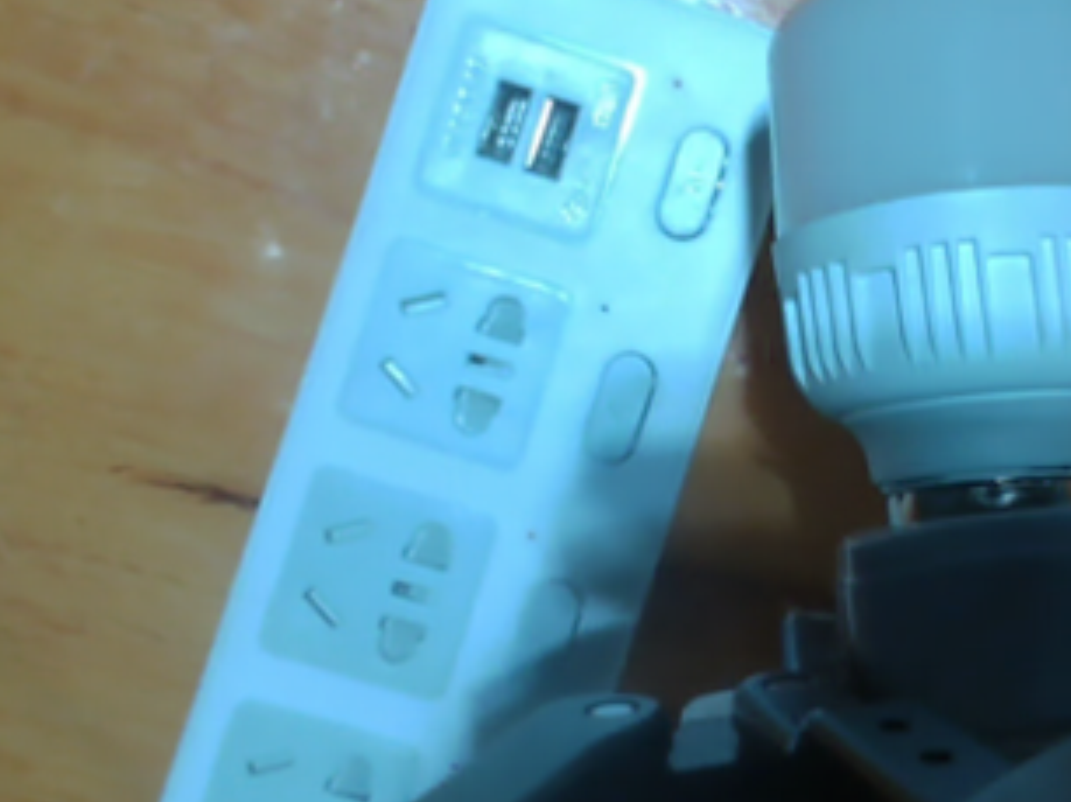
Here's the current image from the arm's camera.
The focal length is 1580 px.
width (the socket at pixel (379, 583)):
3 cm.
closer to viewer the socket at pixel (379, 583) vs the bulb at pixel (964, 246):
The bulb.
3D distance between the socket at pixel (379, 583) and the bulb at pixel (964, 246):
15 cm.
